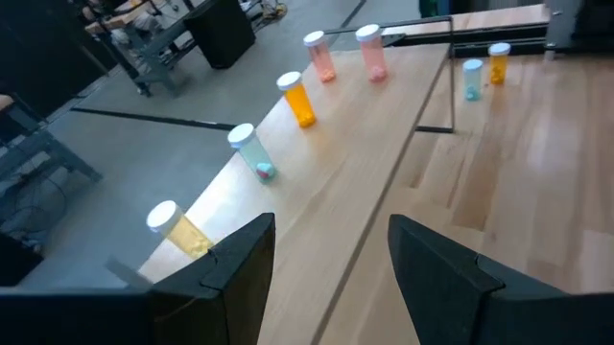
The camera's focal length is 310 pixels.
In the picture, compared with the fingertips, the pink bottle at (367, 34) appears higher.
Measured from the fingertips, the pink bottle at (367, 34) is 306 millimeters away.
